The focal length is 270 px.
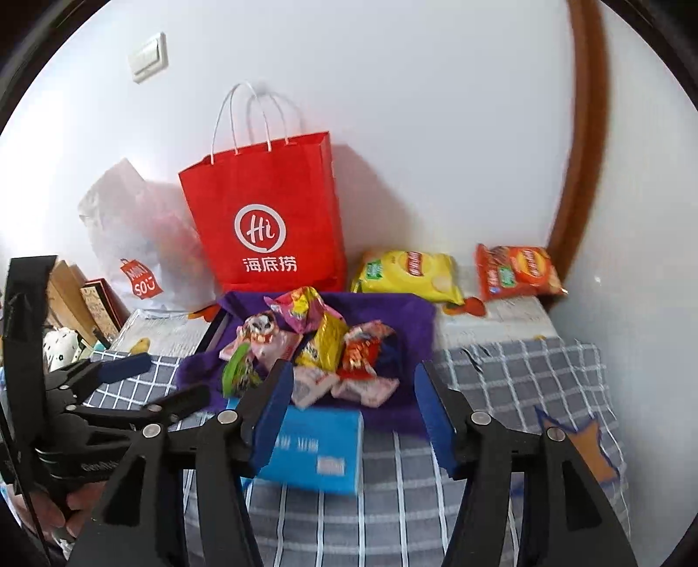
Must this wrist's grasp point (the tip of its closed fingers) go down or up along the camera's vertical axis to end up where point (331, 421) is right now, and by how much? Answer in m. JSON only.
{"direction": "down", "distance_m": 0.088}

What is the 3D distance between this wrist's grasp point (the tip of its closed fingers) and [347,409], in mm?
199

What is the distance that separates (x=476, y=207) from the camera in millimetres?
454

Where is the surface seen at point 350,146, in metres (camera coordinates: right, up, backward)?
(-0.006, 0.247, -0.393)

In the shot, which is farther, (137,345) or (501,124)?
(137,345)

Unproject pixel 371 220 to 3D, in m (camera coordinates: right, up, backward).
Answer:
(0.032, 0.142, -0.485)

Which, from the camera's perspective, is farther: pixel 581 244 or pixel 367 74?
pixel 581 244

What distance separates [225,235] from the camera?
0.389m

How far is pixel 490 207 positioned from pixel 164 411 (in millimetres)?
553

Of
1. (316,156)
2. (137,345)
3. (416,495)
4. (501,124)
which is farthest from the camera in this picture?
(137,345)

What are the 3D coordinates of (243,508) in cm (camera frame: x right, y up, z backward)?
(-2.6, -4.9, -4.4)

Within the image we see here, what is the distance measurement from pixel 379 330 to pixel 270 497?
261mm

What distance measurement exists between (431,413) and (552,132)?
54.3 centimetres

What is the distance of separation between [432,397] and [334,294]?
1.148ft

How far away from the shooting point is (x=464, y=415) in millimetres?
81

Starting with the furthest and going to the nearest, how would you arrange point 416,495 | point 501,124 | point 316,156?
point 501,124 → point 316,156 → point 416,495

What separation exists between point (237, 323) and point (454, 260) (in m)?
0.441

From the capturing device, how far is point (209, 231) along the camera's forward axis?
383mm

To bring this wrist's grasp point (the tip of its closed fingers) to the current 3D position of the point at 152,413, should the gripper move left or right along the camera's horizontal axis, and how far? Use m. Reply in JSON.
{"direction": "left", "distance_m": 0.102}

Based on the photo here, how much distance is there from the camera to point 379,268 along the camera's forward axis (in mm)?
461

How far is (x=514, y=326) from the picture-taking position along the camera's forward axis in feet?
1.313

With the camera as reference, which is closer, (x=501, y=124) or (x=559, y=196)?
(x=501, y=124)

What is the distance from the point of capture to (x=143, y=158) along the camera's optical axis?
1.203ft

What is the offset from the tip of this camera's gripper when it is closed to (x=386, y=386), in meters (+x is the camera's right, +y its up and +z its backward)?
(0.038, -0.072, -0.184)

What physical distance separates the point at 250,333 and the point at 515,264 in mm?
483

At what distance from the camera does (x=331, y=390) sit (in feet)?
1.049

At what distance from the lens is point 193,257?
432 millimetres
